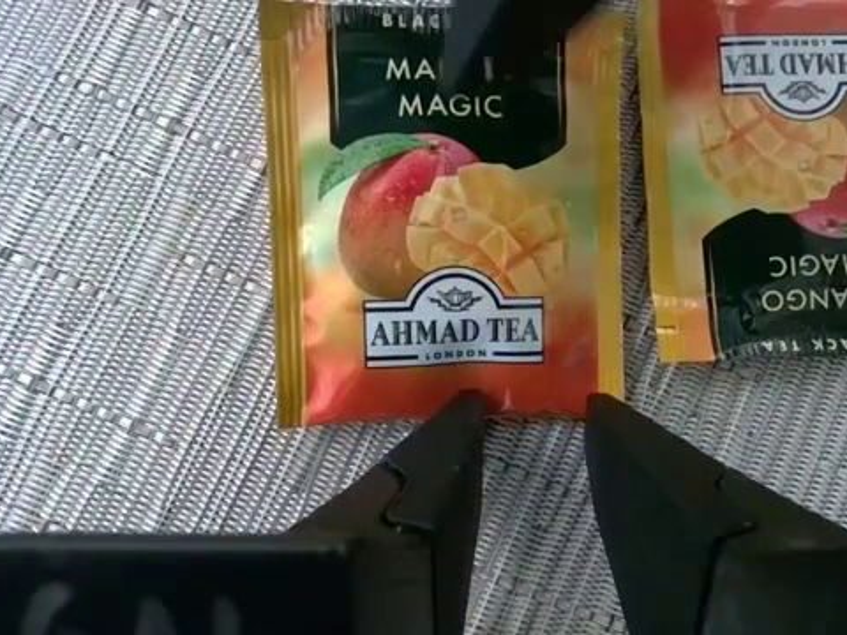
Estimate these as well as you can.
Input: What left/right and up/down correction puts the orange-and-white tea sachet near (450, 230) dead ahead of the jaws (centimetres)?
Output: I'd say 1.8 centimeters left and 3.4 centimeters up.
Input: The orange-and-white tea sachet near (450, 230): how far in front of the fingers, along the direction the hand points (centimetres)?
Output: It's 1.3 centimeters.
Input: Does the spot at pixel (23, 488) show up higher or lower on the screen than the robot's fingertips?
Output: The spot at pixel (23, 488) is lower in the image.
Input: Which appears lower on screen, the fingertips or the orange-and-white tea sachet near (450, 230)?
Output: In the 2D image, the fingertips appear lower than the orange-and-white tea sachet near (450, 230).
